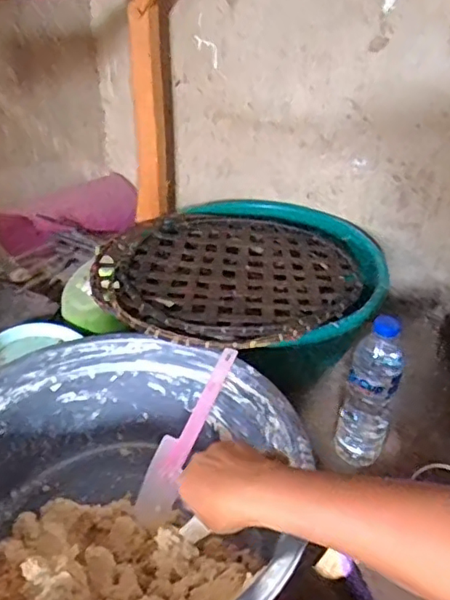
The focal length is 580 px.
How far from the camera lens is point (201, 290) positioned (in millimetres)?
850

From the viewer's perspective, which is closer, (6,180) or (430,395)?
(430,395)

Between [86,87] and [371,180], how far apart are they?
62.0cm

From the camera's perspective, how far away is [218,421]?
0.78m

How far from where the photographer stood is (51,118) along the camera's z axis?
3.787ft

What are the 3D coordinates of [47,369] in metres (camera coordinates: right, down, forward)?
(-0.228, 0.088, 0.752)

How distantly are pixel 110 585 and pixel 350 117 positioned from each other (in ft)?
2.68

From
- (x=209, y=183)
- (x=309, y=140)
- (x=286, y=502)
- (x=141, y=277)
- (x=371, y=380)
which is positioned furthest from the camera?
(x=209, y=183)

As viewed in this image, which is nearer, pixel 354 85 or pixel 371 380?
pixel 371 380

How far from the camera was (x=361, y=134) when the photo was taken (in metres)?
1.02

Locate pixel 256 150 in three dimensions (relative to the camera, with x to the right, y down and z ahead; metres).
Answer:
(0.062, -0.295, 1.137)

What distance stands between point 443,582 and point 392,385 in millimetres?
351

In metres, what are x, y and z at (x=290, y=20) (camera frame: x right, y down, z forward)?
(0.111, -0.475, 0.966)

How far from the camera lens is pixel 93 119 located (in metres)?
1.25

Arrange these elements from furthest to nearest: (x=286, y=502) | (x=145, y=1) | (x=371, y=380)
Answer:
(x=145, y=1)
(x=371, y=380)
(x=286, y=502)

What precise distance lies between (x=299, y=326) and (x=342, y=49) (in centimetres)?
50.3

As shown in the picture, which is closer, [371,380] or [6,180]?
[371,380]

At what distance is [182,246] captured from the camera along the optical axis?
96.5 cm

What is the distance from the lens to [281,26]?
97.8cm

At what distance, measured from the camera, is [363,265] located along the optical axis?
0.95 meters

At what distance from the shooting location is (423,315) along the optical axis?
110.9 centimetres

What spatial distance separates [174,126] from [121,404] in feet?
2.07

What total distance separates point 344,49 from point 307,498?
78.3cm
